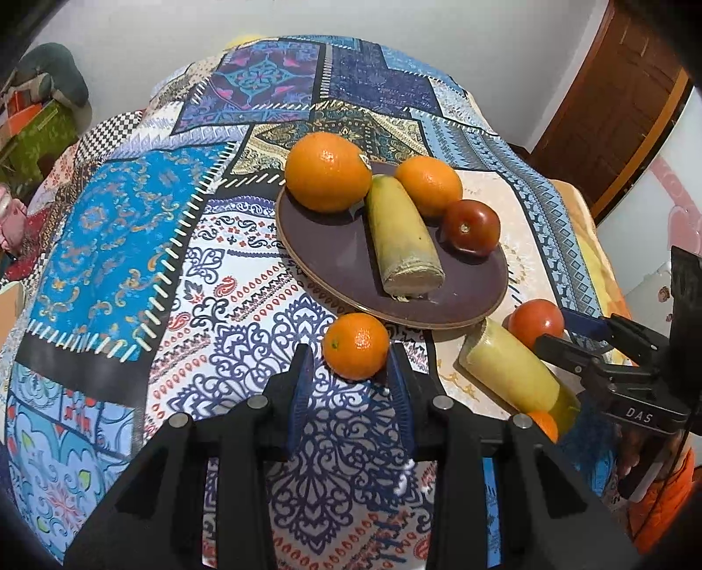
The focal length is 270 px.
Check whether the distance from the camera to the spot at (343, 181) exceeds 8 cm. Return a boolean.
true
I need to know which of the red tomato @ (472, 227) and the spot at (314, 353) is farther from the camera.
red tomato @ (472, 227)
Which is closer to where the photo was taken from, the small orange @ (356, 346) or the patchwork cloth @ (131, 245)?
small orange
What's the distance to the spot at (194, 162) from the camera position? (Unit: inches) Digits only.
9.3
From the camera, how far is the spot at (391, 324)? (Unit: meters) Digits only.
0.165
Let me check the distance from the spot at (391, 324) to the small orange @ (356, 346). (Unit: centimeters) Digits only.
4.7
